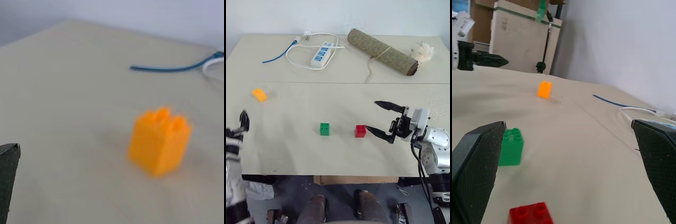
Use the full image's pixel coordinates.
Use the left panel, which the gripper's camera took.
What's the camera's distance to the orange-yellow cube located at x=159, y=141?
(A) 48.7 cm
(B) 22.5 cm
B

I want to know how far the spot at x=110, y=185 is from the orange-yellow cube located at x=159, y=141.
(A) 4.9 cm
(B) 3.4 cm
A

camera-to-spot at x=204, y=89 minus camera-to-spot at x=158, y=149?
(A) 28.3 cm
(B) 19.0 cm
B

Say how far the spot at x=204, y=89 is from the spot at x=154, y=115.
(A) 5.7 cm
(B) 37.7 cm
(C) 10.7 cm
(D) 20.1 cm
D

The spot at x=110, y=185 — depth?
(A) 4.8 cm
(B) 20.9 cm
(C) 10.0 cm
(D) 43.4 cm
B

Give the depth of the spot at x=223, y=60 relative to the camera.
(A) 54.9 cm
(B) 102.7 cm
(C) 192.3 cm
A

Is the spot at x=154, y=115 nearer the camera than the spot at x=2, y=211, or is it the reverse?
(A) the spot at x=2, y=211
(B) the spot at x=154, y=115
A

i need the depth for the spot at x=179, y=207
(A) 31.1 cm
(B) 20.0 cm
B

